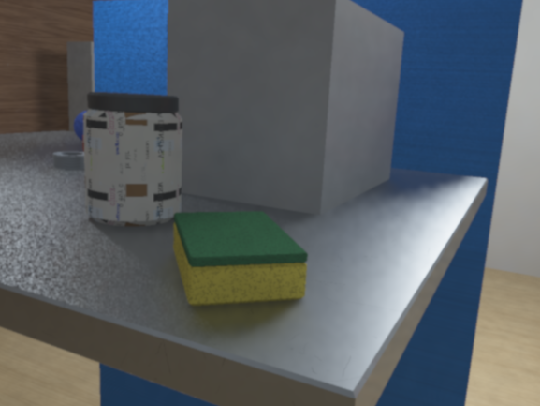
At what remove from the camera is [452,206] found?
2.018 ft

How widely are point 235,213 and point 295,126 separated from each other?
6.65 inches

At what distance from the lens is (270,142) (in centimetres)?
54.9

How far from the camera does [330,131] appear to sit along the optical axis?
0.53 m

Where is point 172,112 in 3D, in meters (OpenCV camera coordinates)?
(-0.088, -0.081, 0.463)

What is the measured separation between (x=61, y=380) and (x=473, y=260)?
57.73 inches

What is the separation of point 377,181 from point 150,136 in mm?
392

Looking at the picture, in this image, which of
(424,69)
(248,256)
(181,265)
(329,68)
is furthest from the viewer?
(424,69)

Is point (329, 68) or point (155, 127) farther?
point (329, 68)

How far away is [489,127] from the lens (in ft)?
3.12

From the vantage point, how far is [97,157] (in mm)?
443

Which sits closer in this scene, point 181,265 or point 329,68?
point 181,265

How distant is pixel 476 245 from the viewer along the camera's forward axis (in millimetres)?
996

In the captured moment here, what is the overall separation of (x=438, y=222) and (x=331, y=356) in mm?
322

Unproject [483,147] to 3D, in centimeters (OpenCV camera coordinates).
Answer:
(40.2, -10.4, 96.1)

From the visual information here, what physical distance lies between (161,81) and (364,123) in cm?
76.8

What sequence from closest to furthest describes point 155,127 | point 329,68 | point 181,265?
point 181,265 → point 155,127 → point 329,68

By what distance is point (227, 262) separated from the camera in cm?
29.6

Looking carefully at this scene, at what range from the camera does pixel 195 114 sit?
586 millimetres

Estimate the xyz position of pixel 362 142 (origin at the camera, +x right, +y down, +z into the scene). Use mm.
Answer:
(116, -76, 640)

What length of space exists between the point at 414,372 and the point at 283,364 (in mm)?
955

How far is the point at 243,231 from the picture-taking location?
1.148 feet
